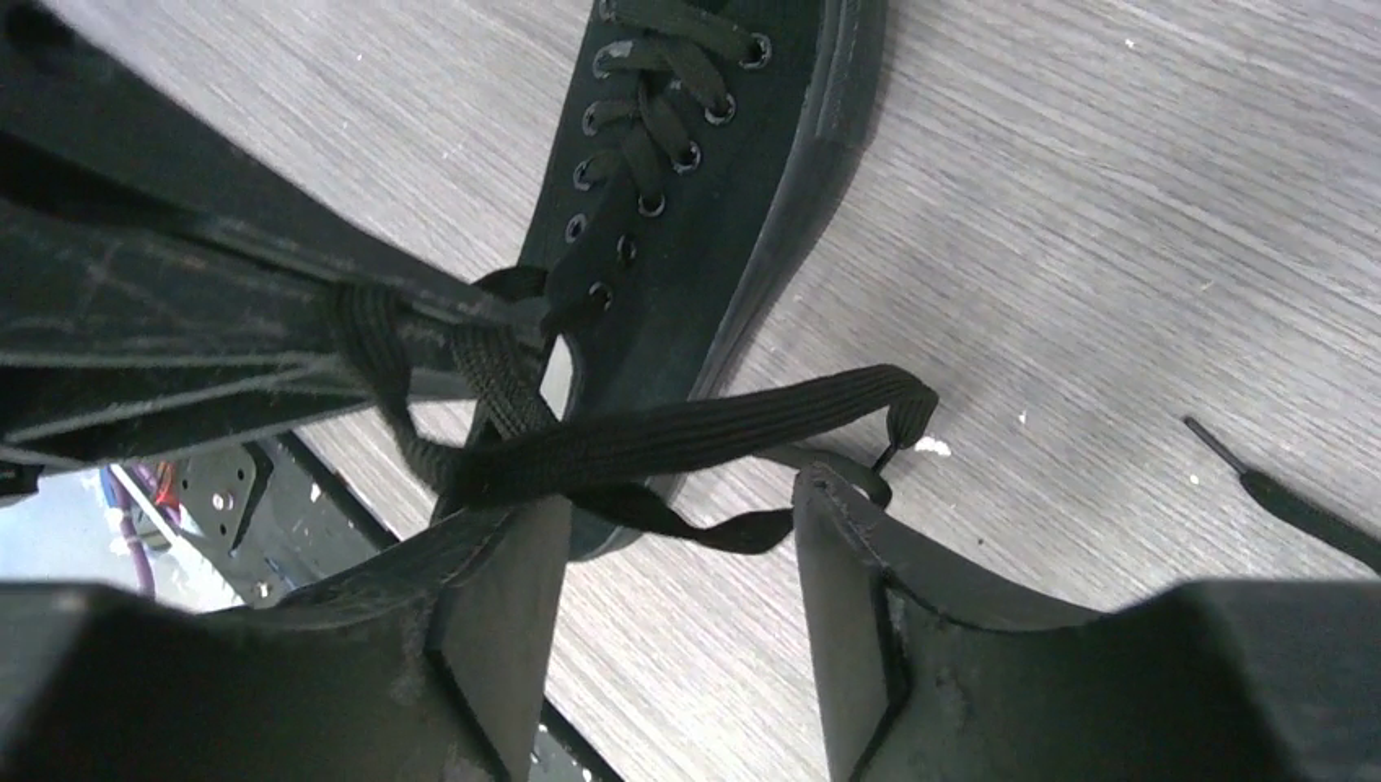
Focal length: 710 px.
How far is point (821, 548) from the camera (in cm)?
12.0
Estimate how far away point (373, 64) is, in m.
0.306
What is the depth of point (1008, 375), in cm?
20.5
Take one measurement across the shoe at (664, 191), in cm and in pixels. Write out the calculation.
True size ≈ 8.6 cm
Edge pixels: (550, 158), (818, 236)
Apparent size = √((818 − 550)² + (236 − 158)²) = 279 px
